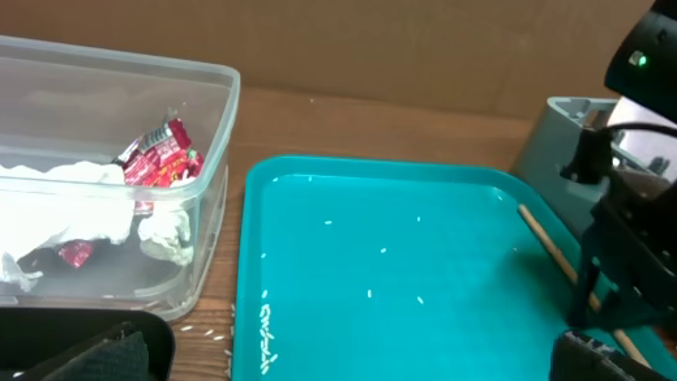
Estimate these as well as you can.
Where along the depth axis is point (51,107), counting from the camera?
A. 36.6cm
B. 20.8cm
A
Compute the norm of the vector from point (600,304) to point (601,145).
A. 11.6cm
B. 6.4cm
A
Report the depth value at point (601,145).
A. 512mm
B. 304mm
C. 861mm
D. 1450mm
B
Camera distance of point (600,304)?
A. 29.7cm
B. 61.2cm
A
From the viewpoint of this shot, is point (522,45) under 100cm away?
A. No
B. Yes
B
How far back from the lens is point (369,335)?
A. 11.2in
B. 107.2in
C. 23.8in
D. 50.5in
A
